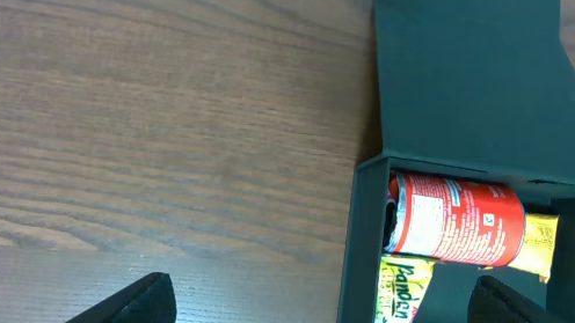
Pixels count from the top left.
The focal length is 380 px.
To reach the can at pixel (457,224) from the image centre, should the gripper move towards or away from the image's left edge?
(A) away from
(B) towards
A
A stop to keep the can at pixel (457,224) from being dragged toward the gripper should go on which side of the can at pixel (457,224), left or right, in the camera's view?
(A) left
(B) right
A
